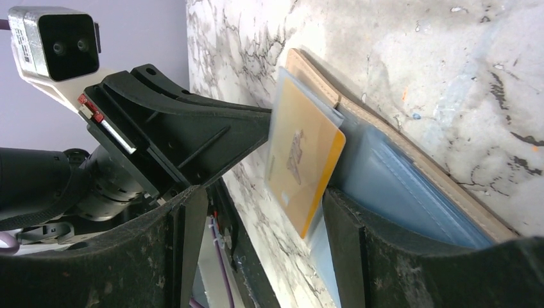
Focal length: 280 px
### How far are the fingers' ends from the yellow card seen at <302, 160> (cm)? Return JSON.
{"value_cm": 2.8}

